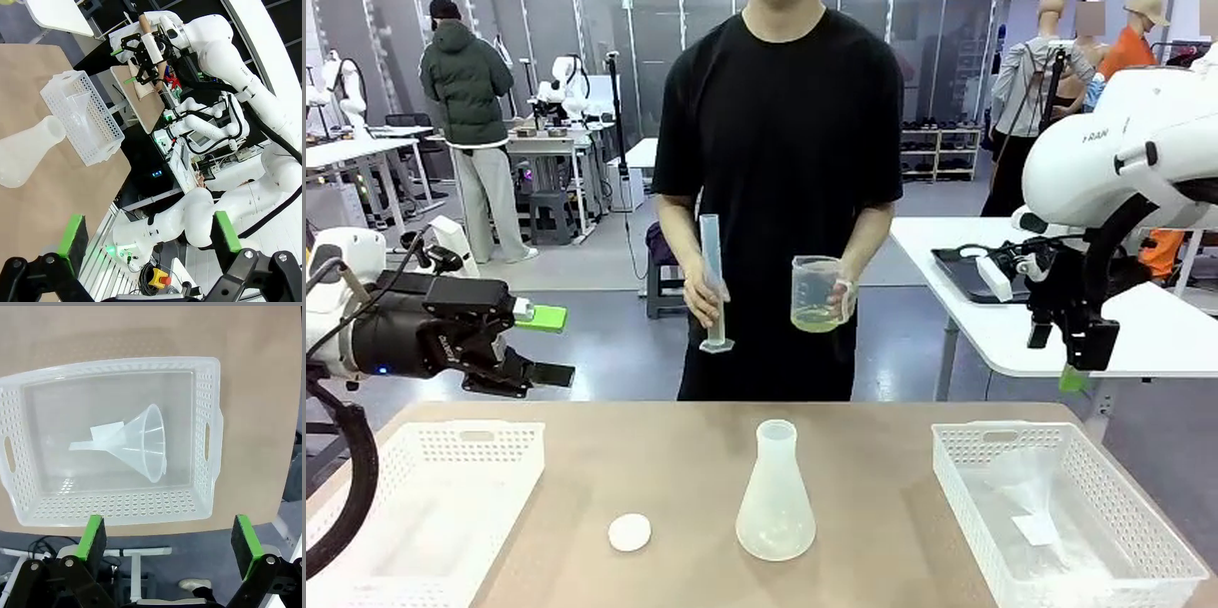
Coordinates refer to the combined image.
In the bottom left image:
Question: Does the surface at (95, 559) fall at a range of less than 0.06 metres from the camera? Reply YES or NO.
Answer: NO.

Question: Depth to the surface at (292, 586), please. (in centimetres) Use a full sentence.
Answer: The camera sees the surface at (292, 586) at a depth of 7.7 centimetres.

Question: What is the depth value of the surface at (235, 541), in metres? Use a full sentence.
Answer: Measured from the camera, the surface at (235, 541) is 0.123 metres away.

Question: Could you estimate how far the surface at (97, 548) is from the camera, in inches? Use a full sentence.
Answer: Looking through the camera, the surface at (97, 548) is about 4.5 inches away.

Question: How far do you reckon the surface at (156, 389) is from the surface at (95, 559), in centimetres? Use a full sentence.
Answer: The surface at (95, 559) lies at a distance from the surface at (156, 389) of about 25.8 centimetres.

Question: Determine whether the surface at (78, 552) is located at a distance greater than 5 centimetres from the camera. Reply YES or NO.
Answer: YES.

